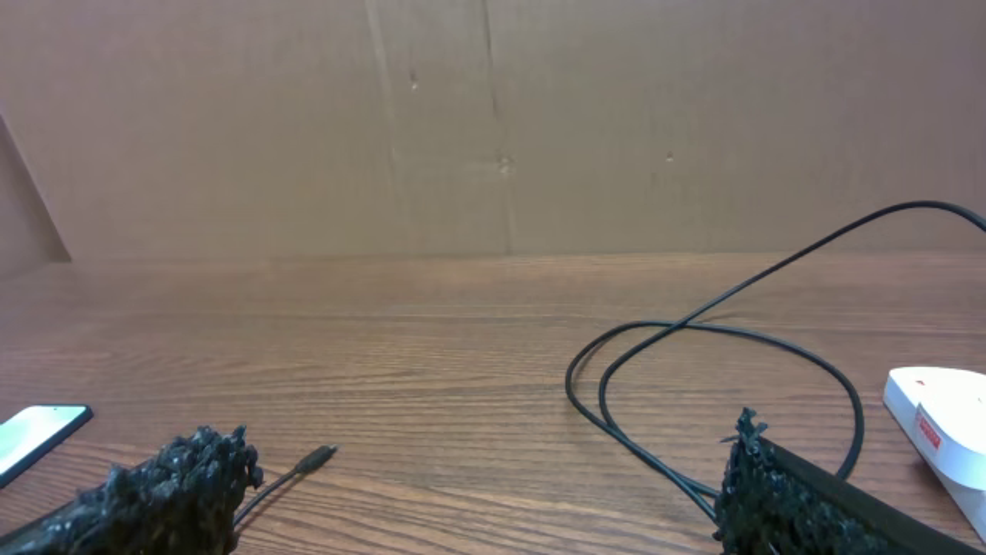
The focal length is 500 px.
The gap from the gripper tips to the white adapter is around 35.0 cm.
